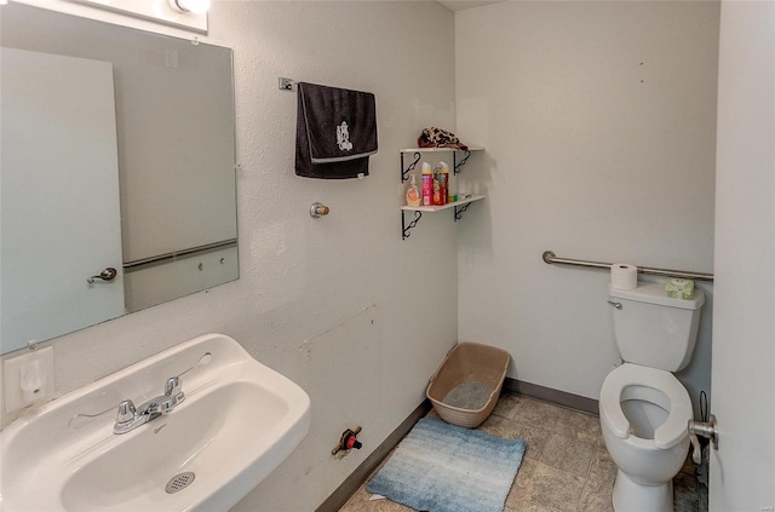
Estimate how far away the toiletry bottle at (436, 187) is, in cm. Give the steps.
Edges: (437, 165), (437, 205)
Actual size ≈ 19.3 cm
Size in pixels = 205 − 165 = 40 px
Focal length ≈ 460 px
Depth = focal length × actual size / size in pixels = 460 × 19.3 / 40 = 221.9 cm
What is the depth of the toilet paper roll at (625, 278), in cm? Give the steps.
Edges: (610, 276), (637, 276)
Actual size ≈ 13.5 cm
Size in pixels = 637 − 610 = 27 px
Depth = focal length × actual size / size in pixels = 460 × 13.5 / 27 = 230.0 cm
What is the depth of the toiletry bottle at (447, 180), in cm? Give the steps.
Edges: (443, 161), (447, 203)
Actual size ≈ 20.9 cm
Size in pixels = √((447 − 443)² + (203 − 161)²) = 42 px
Depth = focal length × actual size / size in pixels = 460 × 20.9 / 42 = 228.9 cm
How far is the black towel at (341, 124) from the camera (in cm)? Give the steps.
Edges: (336, 87), (336, 179)
Actual size ≈ 33.0 cm
Size in pixels = 179 − 87 = 92 px
Depth = focal length × actual size / size in pixels = 460 × 33.0 / 92 = 165.0 cm
